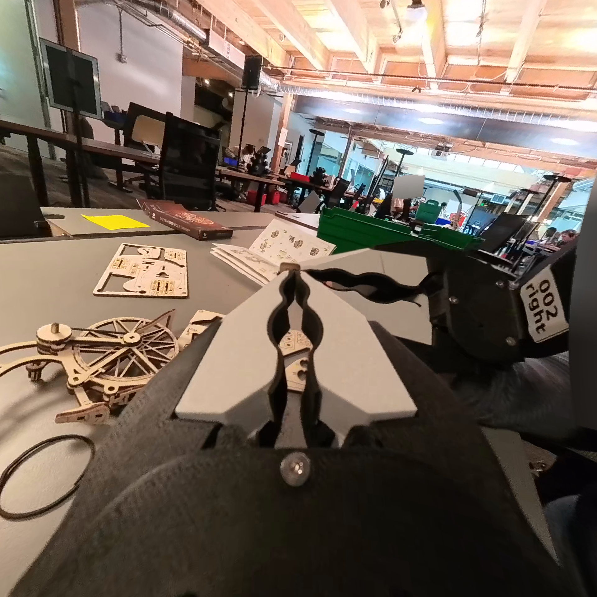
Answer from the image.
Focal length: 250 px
Compare the depth of the flat part sheet at pixel (142,274) and the surface at (114,377). Which is farther?
the flat part sheet at pixel (142,274)

Give an estimate of the distance between the grey table at pixel (64,268) and the flat part sheet at pixel (142,274).
about 8 cm

distance from camera to the grey table at pixel (64,268)?
about 29 cm

So which is further, the surface at (19,48) or the surface at (48,178)?
the surface at (19,48)

Say the depth of the surface at (400,382).
about 7 cm

What's the straight distance from the surface at (114,377) over to the surface at (570,453)?
about 46 cm

From where this photo was taken, how far away is the surface at (387,51)?
about 492 cm

